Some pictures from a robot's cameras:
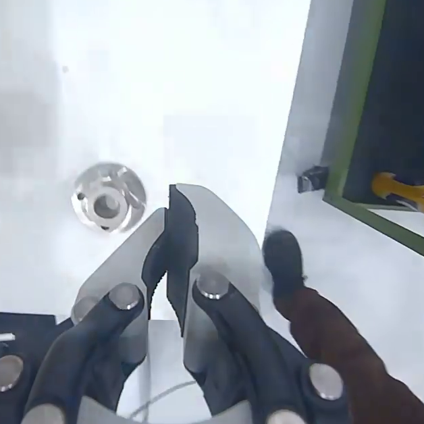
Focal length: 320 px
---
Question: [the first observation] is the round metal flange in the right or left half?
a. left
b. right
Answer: a

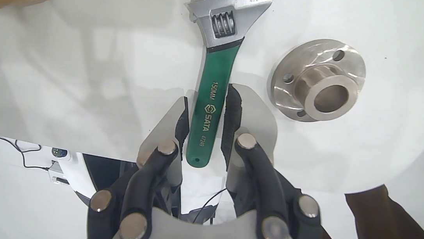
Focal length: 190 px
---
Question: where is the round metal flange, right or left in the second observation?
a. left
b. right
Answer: b

